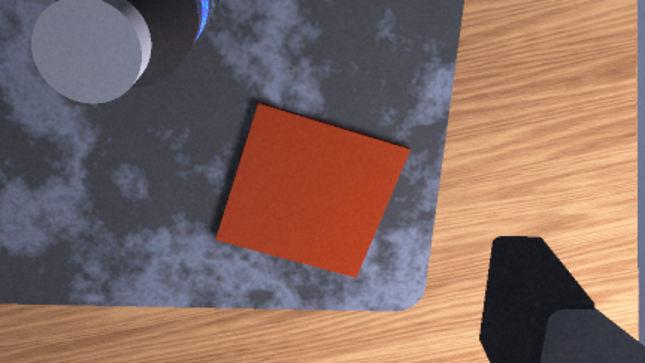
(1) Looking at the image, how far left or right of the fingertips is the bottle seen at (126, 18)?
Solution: Left 3.3 centimetres
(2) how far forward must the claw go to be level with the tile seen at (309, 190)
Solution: 21.6 centimetres
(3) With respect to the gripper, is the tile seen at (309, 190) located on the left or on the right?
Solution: Right
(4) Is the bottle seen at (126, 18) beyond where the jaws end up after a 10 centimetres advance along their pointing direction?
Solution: Nope
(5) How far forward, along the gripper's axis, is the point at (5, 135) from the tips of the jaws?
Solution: 21.7 centimetres
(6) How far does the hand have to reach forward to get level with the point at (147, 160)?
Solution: 21.8 centimetres
